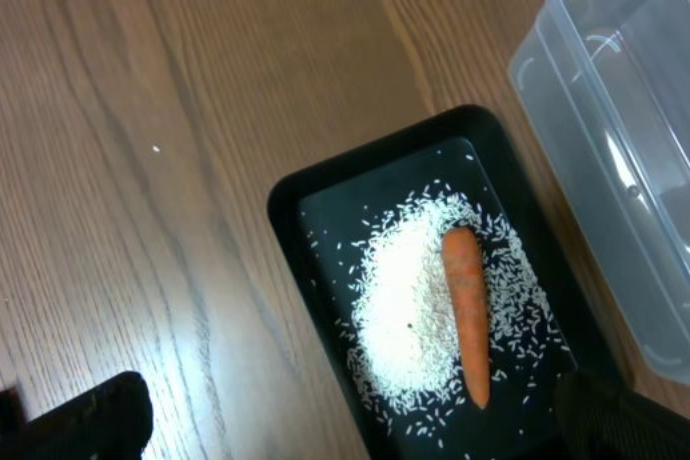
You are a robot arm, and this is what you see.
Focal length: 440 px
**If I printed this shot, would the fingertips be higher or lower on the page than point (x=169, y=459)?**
Higher

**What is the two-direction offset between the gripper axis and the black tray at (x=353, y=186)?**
Right: 0.1 cm, down: 4.3 cm

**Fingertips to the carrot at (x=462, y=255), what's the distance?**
24.6 cm

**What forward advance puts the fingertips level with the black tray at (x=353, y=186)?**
26.7 cm

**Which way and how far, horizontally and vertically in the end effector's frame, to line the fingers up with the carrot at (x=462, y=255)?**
Right: 8.3 cm, down: 8.1 cm

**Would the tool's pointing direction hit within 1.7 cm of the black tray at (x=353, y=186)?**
Nope

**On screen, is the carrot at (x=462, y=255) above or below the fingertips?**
Above

